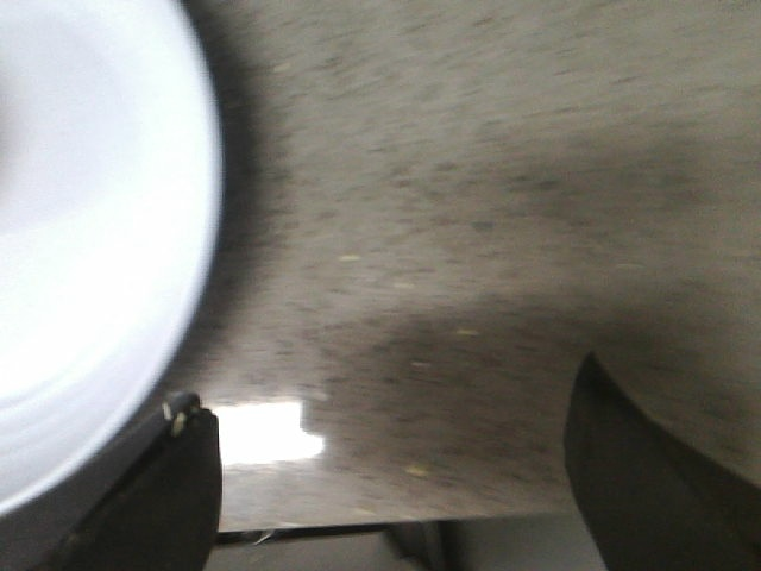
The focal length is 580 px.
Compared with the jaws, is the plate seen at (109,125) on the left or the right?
Left.

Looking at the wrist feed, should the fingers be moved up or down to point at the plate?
Up.

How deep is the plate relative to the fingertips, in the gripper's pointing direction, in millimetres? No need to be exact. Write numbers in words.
One hundred twenty-one millimetres.

